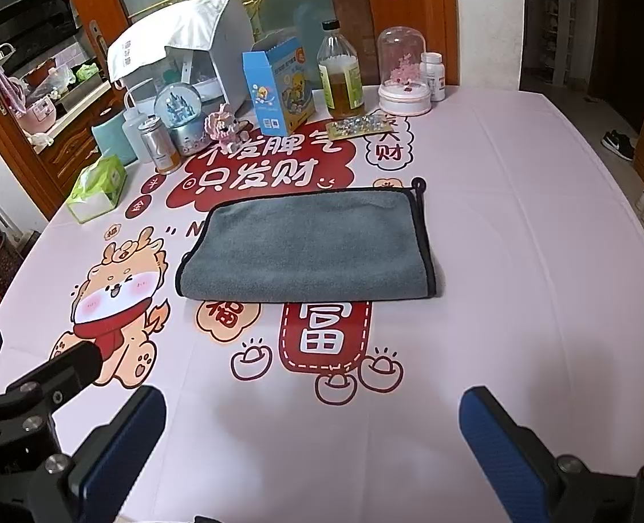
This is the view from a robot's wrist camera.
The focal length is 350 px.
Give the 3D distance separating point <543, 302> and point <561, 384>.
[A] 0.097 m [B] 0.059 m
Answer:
[A]
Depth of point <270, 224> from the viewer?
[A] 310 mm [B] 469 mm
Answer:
[B]
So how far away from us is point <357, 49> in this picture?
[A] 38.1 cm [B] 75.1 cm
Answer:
[B]
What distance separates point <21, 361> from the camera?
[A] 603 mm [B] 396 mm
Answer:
[B]
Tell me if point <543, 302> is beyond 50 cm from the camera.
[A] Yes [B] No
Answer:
[B]
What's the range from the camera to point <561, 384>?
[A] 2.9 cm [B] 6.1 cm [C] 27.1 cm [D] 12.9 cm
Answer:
[C]
